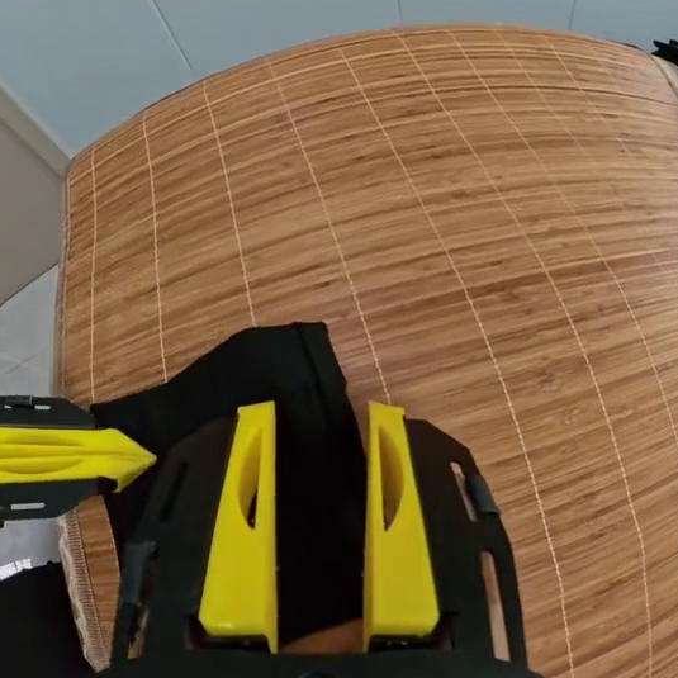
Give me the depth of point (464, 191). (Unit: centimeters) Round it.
Roughly 25 centimeters.

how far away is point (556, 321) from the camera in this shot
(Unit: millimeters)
Roughly 203 millimeters.

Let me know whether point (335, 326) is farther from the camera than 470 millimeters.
Nope.

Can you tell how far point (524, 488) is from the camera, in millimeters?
Roughly 169 millimeters.

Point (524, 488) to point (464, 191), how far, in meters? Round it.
Roughly 0.20 meters.

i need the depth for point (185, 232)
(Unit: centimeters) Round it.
Roughly 26 centimeters.

